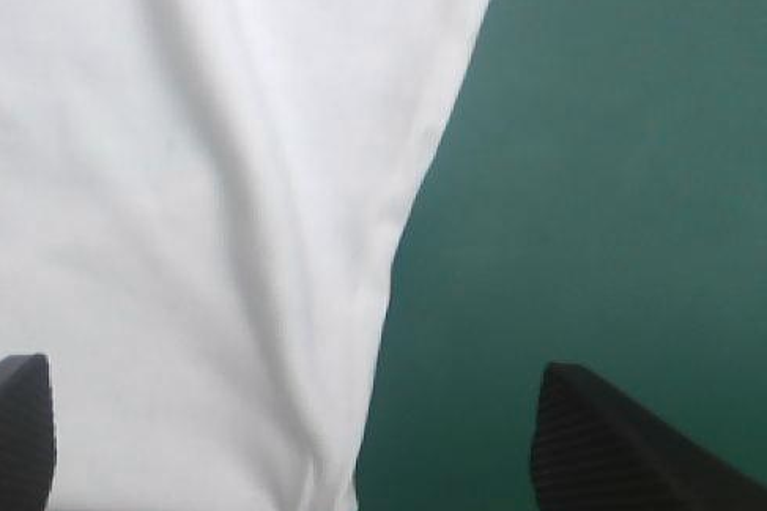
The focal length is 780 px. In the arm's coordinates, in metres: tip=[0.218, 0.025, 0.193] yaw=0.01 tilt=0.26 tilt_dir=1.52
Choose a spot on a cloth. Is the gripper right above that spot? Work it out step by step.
Cloth: at (115, 119)
Going straight down, the gripper lands at: (283, 280)
Offset right in the picture ≈ -0.050 m
Offset up in the picture ≈ 0.046 m
Picture right, in the arm's axes = (cos(yaw), sin(yaw)) = (cos(0.01), sin(0.01)) = (1.000, 0.010)
Picture up, in the arm's axes = (-sin(yaw), cos(yaw)) = (-0.010, 1.000)
Move = offset right * picture right + offset up * picture up = -0.050 * (1.000, 0.010) + 0.046 * (-0.010, 1.000) = (-0.050, 0.045) m
Goal = tip + move = (0.218, 0.025) + (-0.050, 0.045) = (0.168, 0.070) m
Length of the move = sqrt((-0.050)^2 + 0.045^2) = 0.067 m
Lined up (within 0.02 m)? 0.067 >= 0.02, so no
